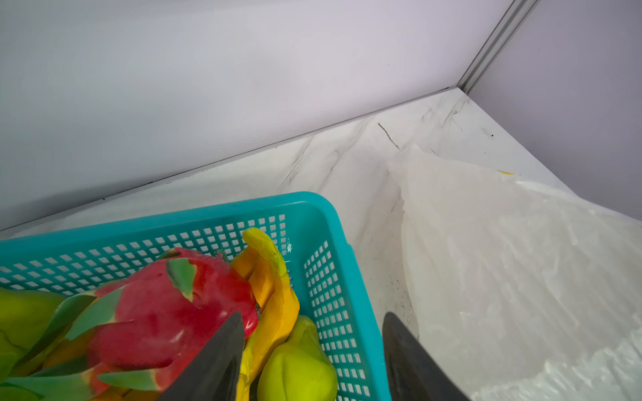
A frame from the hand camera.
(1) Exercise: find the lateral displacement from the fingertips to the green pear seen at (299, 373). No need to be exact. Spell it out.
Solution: Left by twelve millimetres
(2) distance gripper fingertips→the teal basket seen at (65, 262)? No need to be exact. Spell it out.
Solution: Two hundred forty-six millimetres
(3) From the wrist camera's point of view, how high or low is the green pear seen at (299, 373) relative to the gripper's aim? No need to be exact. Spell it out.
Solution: Down by one hundred twenty-three millimetres
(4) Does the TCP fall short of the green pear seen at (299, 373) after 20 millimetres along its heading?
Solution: Yes
